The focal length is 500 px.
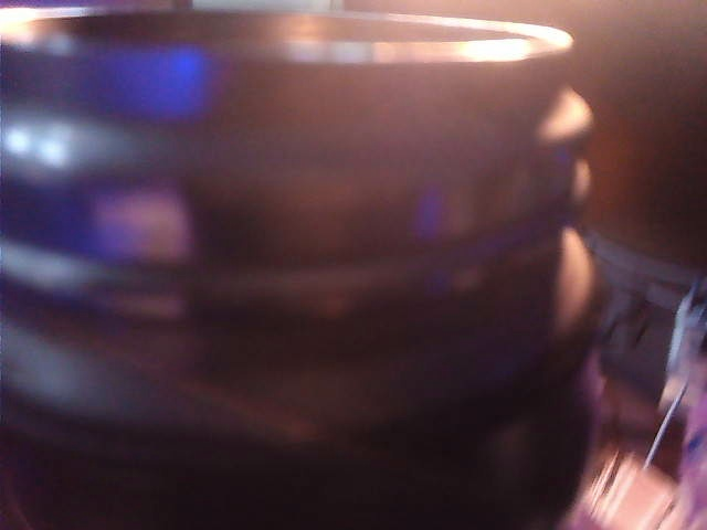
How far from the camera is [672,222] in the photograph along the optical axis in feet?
1.481

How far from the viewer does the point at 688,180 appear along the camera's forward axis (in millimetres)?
436

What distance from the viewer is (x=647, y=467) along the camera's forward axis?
38.6 cm

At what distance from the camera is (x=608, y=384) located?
0.507 m

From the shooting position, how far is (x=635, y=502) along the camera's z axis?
35.3 cm

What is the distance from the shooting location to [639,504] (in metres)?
0.352

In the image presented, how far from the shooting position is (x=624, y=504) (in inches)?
13.88
